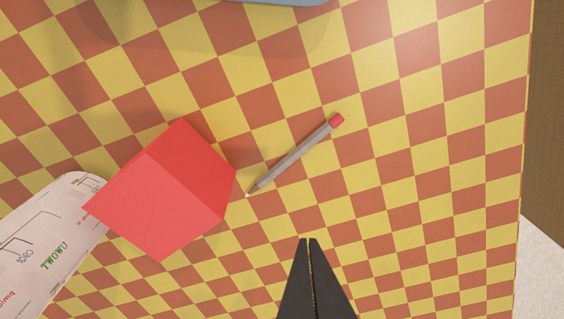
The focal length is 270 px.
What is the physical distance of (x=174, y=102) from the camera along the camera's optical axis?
0.190 meters

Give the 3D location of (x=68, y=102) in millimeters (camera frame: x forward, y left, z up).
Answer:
(189, 149, 40)

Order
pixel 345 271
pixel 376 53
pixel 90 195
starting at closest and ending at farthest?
pixel 376 53
pixel 90 195
pixel 345 271

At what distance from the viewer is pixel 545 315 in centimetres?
149.7

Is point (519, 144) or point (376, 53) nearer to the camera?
point (376, 53)

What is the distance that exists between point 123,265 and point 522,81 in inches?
14.40

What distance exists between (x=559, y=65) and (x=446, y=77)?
0.594 meters

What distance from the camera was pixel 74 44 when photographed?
0.564 feet

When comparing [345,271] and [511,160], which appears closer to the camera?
[511,160]

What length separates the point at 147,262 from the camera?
0.864 ft

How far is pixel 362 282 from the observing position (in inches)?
11.03

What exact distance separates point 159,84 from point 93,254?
18.7cm

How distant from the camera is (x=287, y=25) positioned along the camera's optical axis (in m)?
0.168

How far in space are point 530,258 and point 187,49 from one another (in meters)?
1.758

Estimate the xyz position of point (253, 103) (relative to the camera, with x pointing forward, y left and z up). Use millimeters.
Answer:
(191, 20, 40)

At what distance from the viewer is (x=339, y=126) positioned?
19.9cm

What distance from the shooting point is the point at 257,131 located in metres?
0.200

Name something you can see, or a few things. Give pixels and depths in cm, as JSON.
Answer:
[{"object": "block", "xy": [166, 192], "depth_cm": 15.5}, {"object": "can", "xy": [36, 252], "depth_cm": 15.1}, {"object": "pencil", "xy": [298, 152], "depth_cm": 20.0}]
